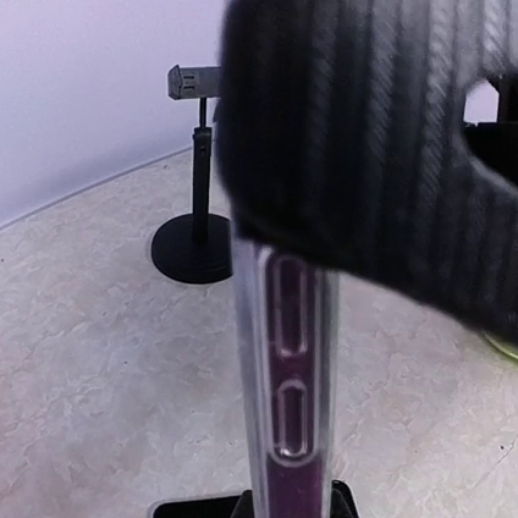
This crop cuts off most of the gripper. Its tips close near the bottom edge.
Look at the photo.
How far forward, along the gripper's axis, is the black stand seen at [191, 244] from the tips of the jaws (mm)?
394 mm
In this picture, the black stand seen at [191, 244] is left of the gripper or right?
left
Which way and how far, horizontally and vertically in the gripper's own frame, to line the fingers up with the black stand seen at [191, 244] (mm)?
107 mm to the left, then 74 mm down
